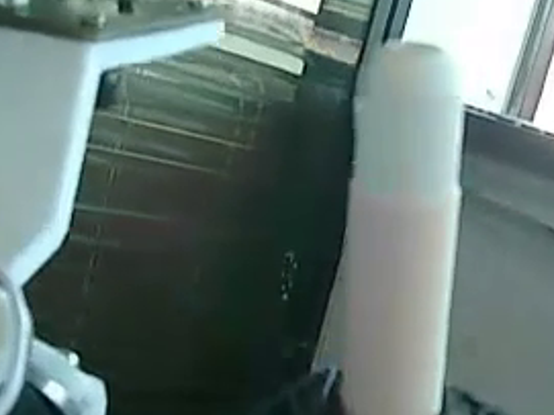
Question: What is the direct line distance between the surface at (467, 248) and the pen near (395, 268)? Tell me briefly.
Answer: Straight line: 53.5 cm.

Question: What is the direct line distance between the surface at (544, 172) and the surface at (409, 11)? Tell me briefly.
Answer: Straight line: 21.8 cm.

Question: What is the direct line distance between the surface at (307, 303) and the surface at (274, 211)? Tell me briefly.
Answer: Straight line: 8.8 cm.

Question: What is the direct line distance between the surface at (187, 391) and the surface at (227, 115)? Tell me briefly.
Answer: Straight line: 22.8 cm.

Question: Distance of the surface at (544, 172) from the lens? Tell me briefly.
Answer: I'd say 53.7 cm.

Question: The surface at (467, 248): less than 90 cm from camera? Write 1 for yes and 0 for no.
Answer: 1

Question: Which one is closer up, the pen near (395, 268) or the surface at (307, 303)? Tell me briefly.
Answer: The pen near (395, 268) is nearer.

Question: How far does the surface at (409, 11) lie from the point of view of this shot? Tell me briefly.
Answer: Around 70.2 cm.

